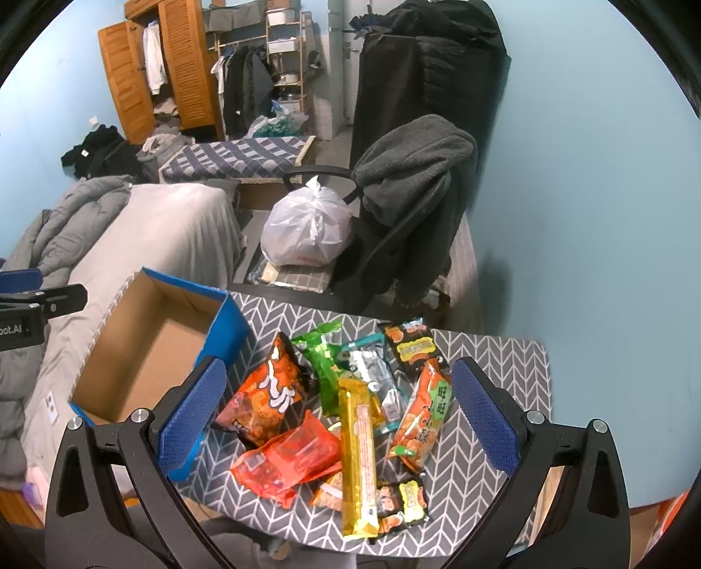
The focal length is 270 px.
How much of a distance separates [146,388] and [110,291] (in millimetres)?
725

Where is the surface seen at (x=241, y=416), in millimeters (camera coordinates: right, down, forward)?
(-117, 159, 282)

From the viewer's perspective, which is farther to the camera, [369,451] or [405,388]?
[405,388]

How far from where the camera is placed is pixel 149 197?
113.9cm

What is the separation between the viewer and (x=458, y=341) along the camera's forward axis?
0.425 m

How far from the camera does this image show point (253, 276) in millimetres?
691

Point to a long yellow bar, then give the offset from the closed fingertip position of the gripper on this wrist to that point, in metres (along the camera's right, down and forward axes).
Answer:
(358,455), offset (0.020, 0.153, 0.126)

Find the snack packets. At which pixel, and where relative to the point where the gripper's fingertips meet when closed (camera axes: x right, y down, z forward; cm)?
(346, 407), offset (0.7, 11.2, 17.2)

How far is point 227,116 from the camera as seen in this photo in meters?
1.728

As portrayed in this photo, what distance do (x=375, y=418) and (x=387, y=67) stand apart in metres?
0.849

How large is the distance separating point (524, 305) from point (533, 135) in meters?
0.427

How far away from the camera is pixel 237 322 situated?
38.5 cm

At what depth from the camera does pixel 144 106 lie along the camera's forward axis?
158.3 centimetres

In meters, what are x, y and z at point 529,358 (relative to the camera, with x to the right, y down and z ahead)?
(0.350, 0.137, 0.395)

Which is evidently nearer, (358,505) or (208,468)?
(358,505)

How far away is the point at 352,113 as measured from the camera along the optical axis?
2.488 m

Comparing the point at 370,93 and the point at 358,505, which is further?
the point at 370,93

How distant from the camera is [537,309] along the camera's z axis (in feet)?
1.635

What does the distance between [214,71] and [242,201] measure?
46.91 inches
